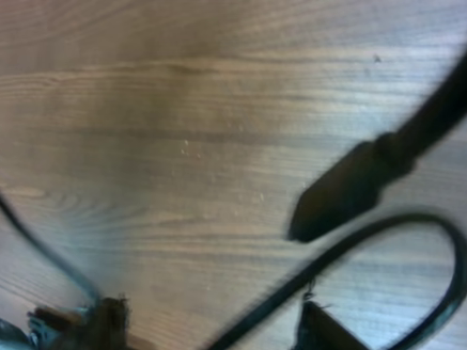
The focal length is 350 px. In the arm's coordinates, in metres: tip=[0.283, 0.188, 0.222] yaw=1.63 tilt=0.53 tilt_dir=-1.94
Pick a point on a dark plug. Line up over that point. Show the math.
Dark plug: at (342, 195)
Spot straight below the gripper: (343, 180)
Gap right in the image ≈ 0.000 m
Gap up in the image ≈ -0.013 m
Image right, in the arm's axes = (cos(yaw), sin(yaw)) = (cos(1.63), sin(1.63)) = (-0.059, 0.998)
Image up, in the arm's axes = (-sin(yaw), cos(yaw)) = (-0.998, -0.059)
Move = gap right × image right + gap up × image up = 0.000 × (-0.059, 0.998) + (-0.013) × (-0.998, -0.059) = (0.013, 0.001) m
New position = tip + move = (0.283, 0.188) + (0.013, 0.001) = (0.296, 0.189) m
Distance to move = √(0.013² + 0.001²) = 0.013 m
Lined up before the move (within 0.02 m)? 0.013 < 0.02, so yes
